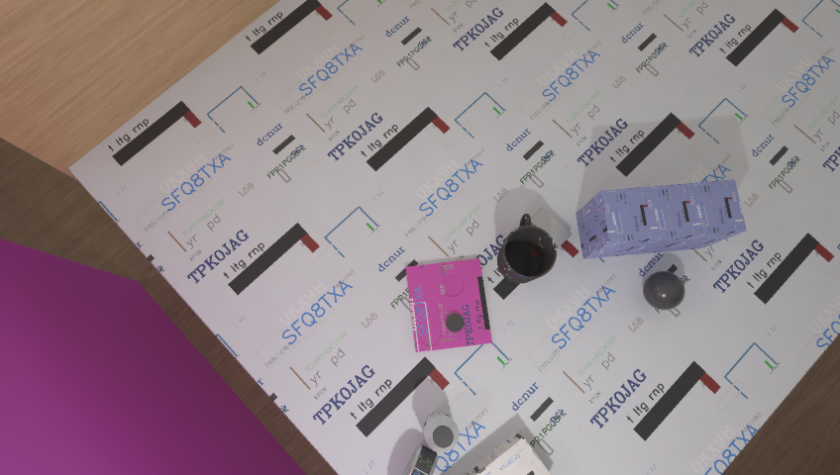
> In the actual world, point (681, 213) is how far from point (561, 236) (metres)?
0.197
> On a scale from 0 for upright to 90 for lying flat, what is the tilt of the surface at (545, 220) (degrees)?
90
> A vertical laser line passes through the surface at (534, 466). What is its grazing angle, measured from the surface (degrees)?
90
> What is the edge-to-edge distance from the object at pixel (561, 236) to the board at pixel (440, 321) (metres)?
0.111
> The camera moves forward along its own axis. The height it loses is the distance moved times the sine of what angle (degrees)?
77
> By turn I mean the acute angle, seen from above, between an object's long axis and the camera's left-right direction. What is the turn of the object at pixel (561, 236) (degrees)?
45
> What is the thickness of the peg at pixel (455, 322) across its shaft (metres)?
0.031
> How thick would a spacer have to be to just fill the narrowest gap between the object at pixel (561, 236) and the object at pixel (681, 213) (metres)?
0.018
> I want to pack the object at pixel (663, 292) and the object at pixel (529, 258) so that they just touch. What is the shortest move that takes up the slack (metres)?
0.170
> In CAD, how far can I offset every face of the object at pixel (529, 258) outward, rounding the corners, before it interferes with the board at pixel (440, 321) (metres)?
0.030
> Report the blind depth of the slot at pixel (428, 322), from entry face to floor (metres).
0.003
